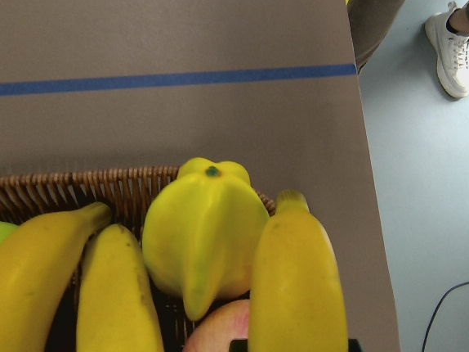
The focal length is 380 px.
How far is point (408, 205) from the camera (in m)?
1.177
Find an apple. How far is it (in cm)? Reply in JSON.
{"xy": [225, 323], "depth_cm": 20.0}
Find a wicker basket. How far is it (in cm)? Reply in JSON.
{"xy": [28, 196], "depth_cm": 23.8}
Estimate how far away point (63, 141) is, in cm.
28.0
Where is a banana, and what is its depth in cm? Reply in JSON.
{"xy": [297, 292], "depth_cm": 12.9}
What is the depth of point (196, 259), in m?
0.185
